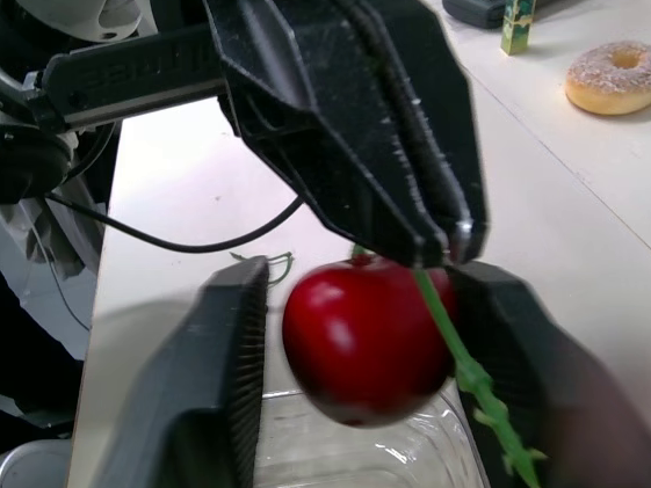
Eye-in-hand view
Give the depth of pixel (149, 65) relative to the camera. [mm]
98 mm

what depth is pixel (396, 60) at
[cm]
6.2 cm

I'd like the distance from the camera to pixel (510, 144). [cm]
39.4 cm

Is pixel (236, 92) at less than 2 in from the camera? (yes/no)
no

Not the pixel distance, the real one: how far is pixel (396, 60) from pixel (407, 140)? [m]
0.011 m

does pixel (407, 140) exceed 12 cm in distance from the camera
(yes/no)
no

